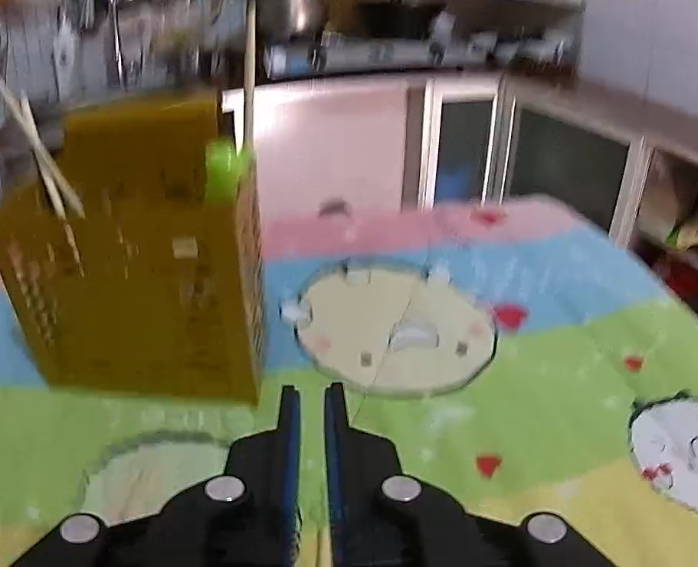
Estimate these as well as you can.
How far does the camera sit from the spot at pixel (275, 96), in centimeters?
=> Somewhere near 109.9 centimeters.
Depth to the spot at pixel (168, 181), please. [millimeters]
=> About 276 millimeters.
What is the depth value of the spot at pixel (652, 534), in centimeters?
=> 18.1 centimeters from the camera.
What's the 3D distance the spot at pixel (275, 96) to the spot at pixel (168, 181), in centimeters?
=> About 91.9 centimeters.
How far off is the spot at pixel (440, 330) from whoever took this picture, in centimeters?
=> Maybe 32.2 centimeters.
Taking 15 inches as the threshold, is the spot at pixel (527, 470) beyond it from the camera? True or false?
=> False
